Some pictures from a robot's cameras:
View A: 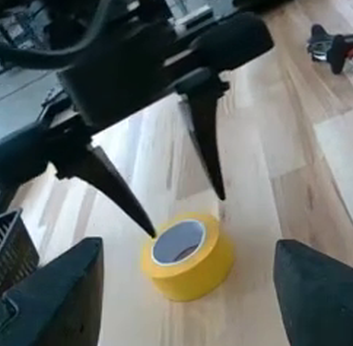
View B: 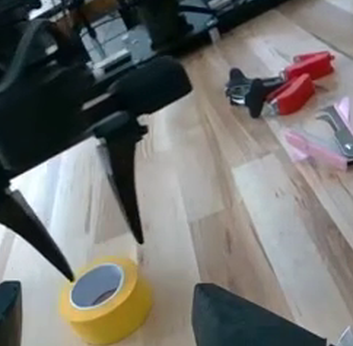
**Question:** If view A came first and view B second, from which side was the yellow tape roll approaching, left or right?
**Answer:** right

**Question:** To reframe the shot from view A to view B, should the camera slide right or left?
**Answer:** right

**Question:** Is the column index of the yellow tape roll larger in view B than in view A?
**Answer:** no

